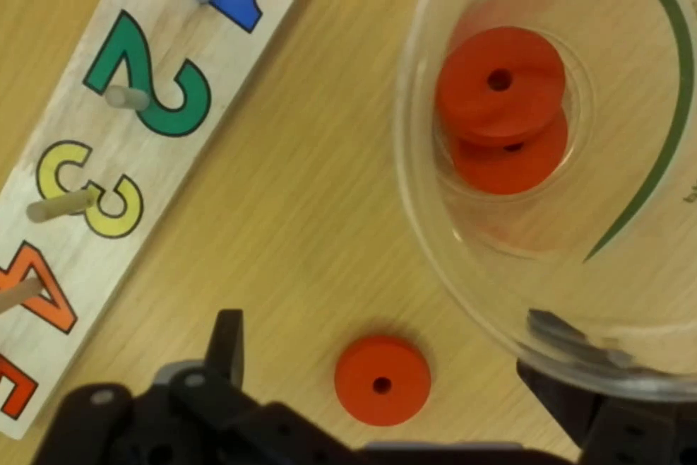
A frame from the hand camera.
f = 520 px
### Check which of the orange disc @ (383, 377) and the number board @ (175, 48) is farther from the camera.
the orange disc

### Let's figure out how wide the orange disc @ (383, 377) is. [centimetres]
3.7 cm

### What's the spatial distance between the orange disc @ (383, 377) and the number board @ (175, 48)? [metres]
0.140 m

